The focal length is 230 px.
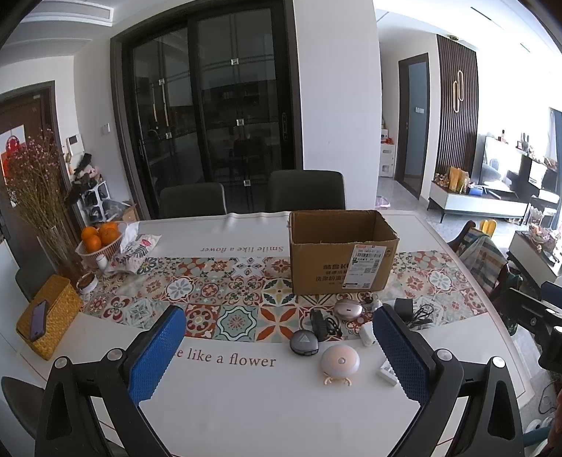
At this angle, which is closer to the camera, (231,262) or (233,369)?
(233,369)

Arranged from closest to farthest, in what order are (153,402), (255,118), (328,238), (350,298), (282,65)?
(153,402)
(350,298)
(328,238)
(282,65)
(255,118)

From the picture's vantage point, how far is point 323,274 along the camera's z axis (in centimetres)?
48.8

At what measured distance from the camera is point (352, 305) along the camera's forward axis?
1.488 ft

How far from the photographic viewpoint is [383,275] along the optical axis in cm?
49.0

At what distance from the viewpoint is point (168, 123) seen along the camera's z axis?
165.1cm

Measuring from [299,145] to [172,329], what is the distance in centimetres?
164.1

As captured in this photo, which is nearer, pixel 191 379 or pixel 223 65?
pixel 191 379

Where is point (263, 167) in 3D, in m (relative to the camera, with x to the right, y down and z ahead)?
(-0.140, -0.500, 1.802)

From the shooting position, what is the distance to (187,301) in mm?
529

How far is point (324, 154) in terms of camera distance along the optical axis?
1.617 meters

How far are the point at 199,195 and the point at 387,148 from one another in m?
3.542

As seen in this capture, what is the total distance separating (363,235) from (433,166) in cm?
256.8

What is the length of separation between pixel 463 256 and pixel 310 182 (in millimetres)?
753

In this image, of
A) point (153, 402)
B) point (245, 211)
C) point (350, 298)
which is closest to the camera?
point (153, 402)

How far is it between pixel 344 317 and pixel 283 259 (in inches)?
10.67

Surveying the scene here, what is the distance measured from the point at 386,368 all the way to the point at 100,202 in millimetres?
2396

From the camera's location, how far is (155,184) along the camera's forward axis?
6.400 ft

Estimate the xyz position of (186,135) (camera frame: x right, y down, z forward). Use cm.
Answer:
(-79.6, -80.1, 170.0)

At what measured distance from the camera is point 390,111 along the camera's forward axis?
3325mm

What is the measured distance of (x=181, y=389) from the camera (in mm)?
319

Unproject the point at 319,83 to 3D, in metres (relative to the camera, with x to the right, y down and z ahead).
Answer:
(0.271, -1.028, 1.347)

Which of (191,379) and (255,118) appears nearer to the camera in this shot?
(191,379)
